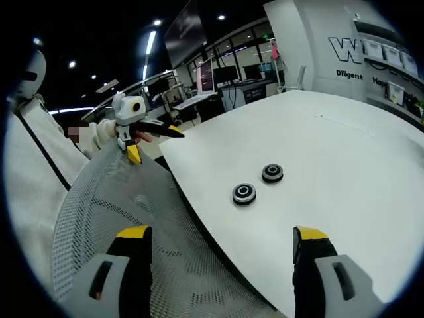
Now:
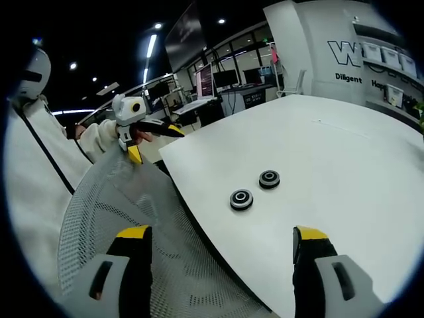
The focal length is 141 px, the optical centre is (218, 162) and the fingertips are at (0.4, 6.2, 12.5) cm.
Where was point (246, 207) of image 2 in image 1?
[249, 202]
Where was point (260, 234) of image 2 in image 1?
[263, 229]
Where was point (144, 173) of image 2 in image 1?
[144, 171]
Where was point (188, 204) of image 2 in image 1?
[189, 199]
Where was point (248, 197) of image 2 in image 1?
[251, 192]
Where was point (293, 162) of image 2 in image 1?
[295, 156]
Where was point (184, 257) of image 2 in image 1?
[185, 254]
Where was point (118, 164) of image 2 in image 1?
[116, 163]
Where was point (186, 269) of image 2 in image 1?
[187, 268]
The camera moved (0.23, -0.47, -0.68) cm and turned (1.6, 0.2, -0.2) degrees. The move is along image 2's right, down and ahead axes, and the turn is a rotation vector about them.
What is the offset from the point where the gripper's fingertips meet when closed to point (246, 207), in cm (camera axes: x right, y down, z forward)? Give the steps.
Match in image 1: (249, 202)
Lens distortion: small
Without the rotation = (249, 202) rotated by (-1.6, -0.2, 0.2) degrees = (249, 206)
Disparity in x = 249 - 246 = 3 px, too small to triangulate
Depth by eye ≈ 23.7 cm
Right of the camera ≈ 5.0 cm
Down from the camera ≈ 8.0 cm
Offset = (right, down, depth) - fingertips = (5.0, 8.0, 23.7) - (0.4, 6.2, 12.5) = (4.6, 1.8, 11.2) cm
Would closing now pinch that exact spot? no
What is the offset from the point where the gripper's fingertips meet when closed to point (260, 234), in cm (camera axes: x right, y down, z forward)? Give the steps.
Match in image 1: (263, 229)
Lens distortion: too large to triangulate
Depth by eye ≈ 19.5 cm
Right of the camera ≈ 6.6 cm
Down from the camera ≈ 11.3 cm
Offset = (right, down, depth) - fingertips = (6.6, 11.3, 19.5) - (0.4, 6.2, 12.5) = (6.2, 5.1, 7.0) cm
Would closing now pinch that exact spot? no
